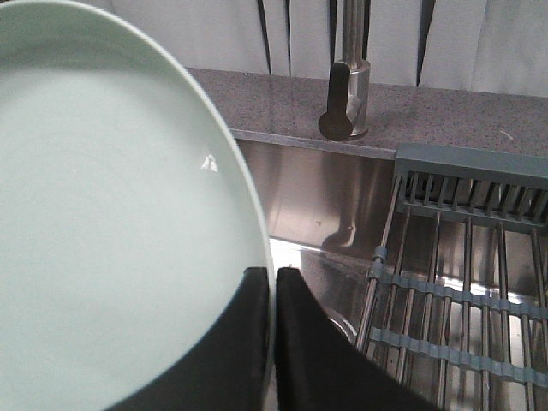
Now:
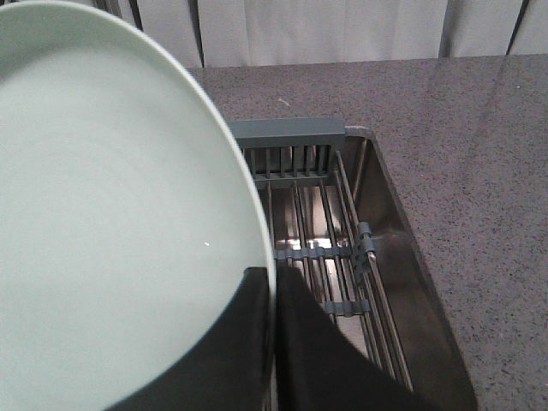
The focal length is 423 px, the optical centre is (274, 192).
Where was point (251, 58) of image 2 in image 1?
[472, 83]
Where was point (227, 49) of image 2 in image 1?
[448, 70]
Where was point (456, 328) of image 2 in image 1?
out of view
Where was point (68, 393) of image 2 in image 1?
hidden
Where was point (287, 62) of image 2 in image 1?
[514, 92]
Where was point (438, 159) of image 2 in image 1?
out of view
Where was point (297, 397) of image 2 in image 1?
on the gripper
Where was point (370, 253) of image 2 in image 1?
out of view
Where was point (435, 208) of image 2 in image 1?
out of view
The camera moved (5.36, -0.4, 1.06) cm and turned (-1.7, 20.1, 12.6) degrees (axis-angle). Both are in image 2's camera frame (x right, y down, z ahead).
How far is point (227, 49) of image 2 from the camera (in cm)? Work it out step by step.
Same point in image 1: (448, 70)
Lens distortion: small
Corrected for the turn = (448, 70) rotated by (1.7, -20.1, -12.6) degrees = (263, 47)
Shift in x = 263 - 227 = 36 px
Pixels from centre = 263 - 274 = -11 px
Depth = (focal length * move right - pixels from centre * move ahead) / shift = (423 * 5.36 - (-11) * 1.06) / 36 = (2267.28 - (-11.66)) / 36 = 2278.94 / 36 = 63.3 cm
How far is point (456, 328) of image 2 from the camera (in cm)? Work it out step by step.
Same point in image 1: out of view, so can't triangulate
Estimated depth ≈ 33.4 cm
